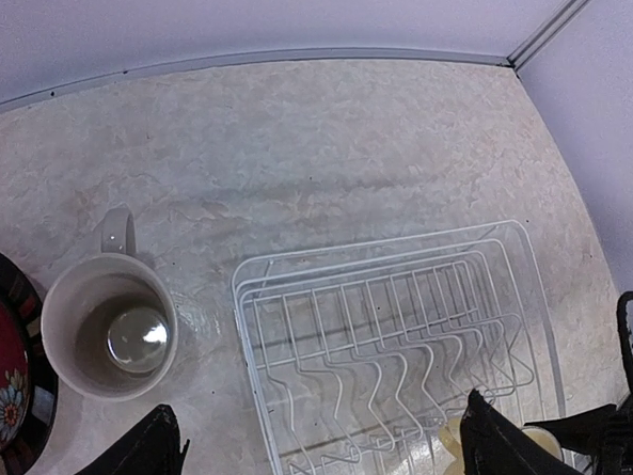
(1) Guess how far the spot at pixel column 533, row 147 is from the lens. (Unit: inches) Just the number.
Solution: 24
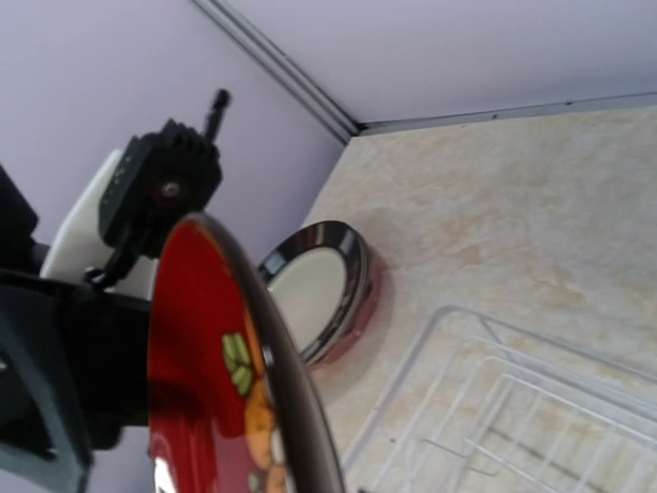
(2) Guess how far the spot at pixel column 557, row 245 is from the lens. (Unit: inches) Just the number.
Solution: 18
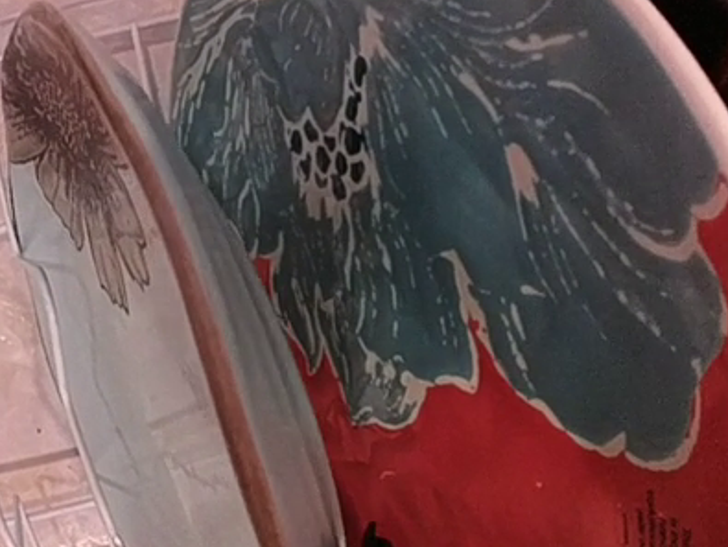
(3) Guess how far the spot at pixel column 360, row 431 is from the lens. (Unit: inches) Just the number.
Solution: 7
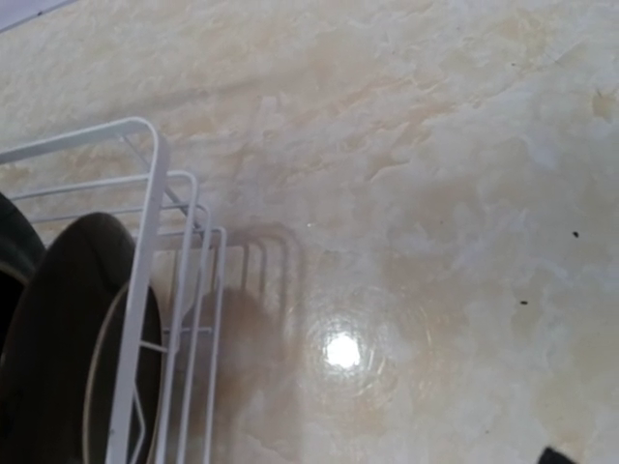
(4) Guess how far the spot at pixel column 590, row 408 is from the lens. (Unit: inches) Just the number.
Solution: 8
